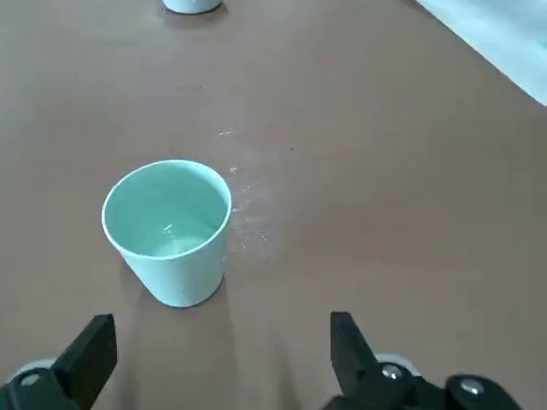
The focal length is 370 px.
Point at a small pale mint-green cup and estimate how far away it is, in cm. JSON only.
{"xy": [166, 211], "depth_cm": 27.2}
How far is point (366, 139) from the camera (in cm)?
38.4
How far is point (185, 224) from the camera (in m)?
0.284
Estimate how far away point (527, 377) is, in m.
0.227
